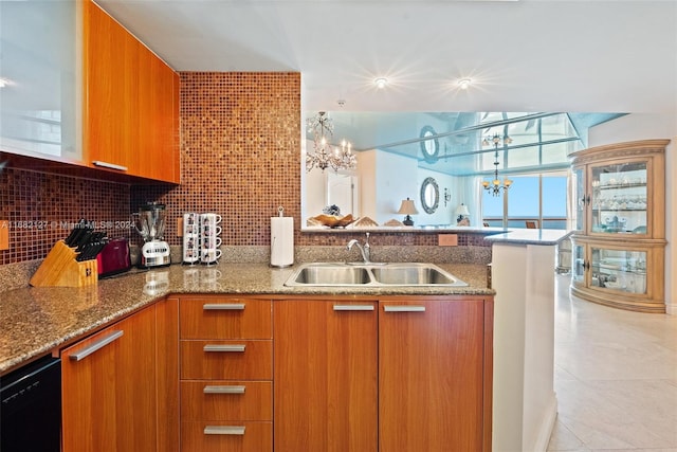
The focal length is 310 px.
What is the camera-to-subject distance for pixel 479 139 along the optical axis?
633cm

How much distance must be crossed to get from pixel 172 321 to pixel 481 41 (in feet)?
7.12

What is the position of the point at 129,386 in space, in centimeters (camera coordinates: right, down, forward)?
(-77, 59, 114)

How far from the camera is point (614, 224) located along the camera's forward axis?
13.1ft

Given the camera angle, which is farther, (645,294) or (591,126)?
(591,126)

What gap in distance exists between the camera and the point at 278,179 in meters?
2.11

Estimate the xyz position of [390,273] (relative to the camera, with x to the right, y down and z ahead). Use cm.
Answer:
(33, 30, 196)

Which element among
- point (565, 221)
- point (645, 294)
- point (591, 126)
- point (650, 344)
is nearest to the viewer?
point (650, 344)

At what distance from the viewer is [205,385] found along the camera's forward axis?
140cm

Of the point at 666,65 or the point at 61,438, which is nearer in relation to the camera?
the point at 61,438

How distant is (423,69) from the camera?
6.83ft

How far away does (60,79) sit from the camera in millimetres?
1216

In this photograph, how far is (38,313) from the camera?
3.44 feet

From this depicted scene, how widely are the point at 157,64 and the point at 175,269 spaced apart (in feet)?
4.05

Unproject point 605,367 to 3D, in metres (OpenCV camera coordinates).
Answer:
(2.13, 1.13, 2.47)

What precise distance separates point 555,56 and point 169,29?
226cm

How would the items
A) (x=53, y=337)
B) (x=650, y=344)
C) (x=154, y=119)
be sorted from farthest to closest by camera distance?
1. (x=650, y=344)
2. (x=154, y=119)
3. (x=53, y=337)

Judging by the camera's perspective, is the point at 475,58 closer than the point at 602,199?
Yes

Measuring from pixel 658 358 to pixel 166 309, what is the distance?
12.3 ft

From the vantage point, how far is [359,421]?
139 cm

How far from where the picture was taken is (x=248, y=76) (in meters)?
2.08

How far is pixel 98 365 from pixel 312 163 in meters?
3.84

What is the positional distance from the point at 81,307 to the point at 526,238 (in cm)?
180
